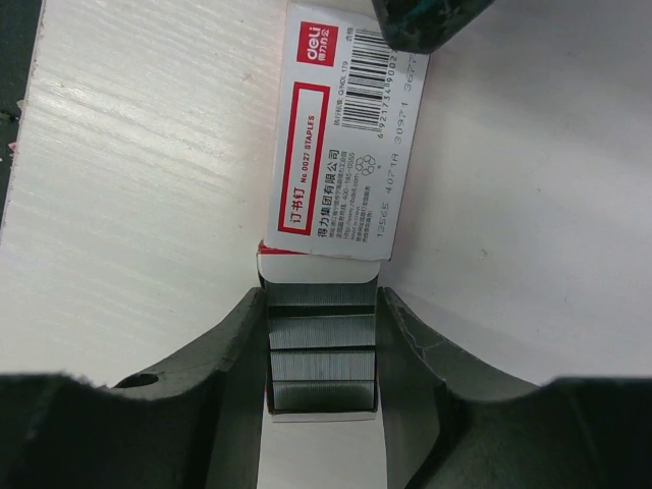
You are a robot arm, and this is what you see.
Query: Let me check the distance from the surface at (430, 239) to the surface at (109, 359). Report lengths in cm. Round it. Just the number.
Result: 12
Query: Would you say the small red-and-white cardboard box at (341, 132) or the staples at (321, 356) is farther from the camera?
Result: staples
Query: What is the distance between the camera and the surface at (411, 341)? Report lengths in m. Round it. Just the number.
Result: 0.09
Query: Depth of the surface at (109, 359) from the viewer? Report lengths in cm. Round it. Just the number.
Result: 16
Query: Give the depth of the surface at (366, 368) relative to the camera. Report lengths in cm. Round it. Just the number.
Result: 15
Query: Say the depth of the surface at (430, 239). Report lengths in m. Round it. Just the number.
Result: 0.15
